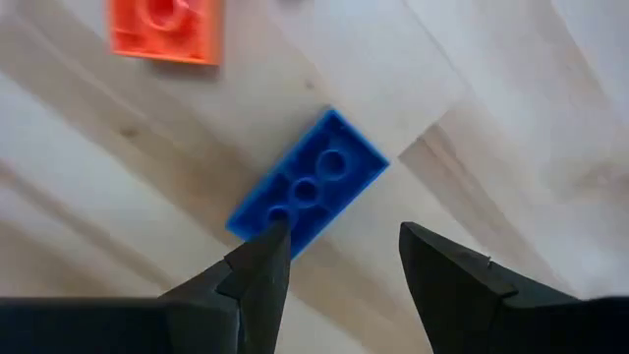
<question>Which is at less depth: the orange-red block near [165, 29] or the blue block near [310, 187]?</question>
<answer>The orange-red block is the nearer one.</answer>
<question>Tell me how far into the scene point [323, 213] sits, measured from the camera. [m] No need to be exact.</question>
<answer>Roughly 0.13 metres from the viewpoint.</answer>
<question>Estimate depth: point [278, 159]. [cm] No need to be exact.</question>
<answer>Roughly 15 centimetres.</answer>
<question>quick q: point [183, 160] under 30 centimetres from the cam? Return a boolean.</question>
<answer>True</answer>
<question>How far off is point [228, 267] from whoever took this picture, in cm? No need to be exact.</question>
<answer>Point [228, 267] sits about 7 centimetres away.</answer>
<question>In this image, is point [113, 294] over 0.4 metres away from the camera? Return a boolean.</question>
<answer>False</answer>
